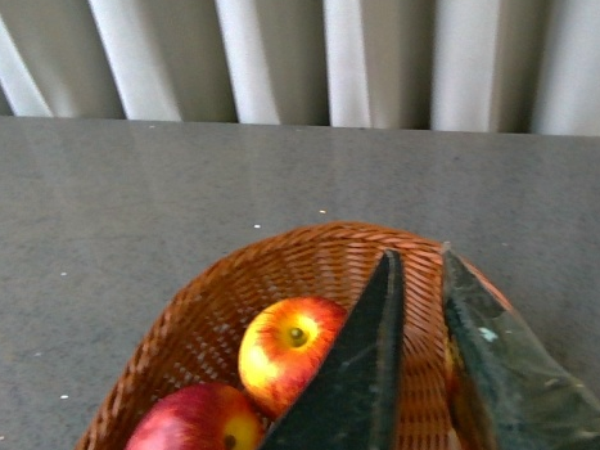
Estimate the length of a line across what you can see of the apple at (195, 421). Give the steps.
True size ≈ 6.1 cm
Edges: (141, 421), (260, 421)
Size in pixels = 260 − 141 = 119 px
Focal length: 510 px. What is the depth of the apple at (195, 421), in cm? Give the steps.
Depth = focal length × true size / size in pixels = 510 × 6.1 / 119 = 26.1 cm
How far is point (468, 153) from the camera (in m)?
0.604
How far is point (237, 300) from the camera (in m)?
0.364
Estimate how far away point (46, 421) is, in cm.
33.9
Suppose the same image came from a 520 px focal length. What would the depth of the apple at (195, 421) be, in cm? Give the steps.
Depth = focal length × true size / size in pixels = 520 × 6.1 / 119 = 26.7 cm
